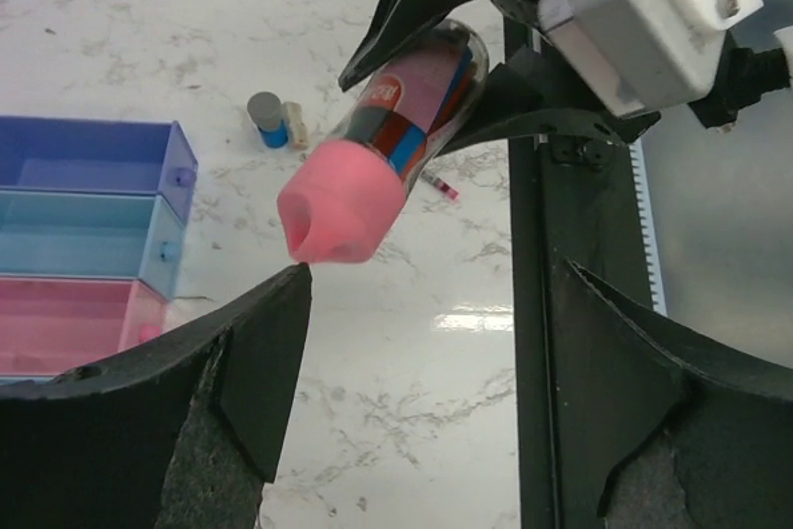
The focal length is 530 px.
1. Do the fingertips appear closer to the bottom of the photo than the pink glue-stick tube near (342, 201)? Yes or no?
yes
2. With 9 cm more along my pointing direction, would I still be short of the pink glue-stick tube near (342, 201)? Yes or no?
no
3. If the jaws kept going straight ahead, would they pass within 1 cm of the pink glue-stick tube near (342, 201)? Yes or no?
no
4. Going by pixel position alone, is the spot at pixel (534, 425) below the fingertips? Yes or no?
yes
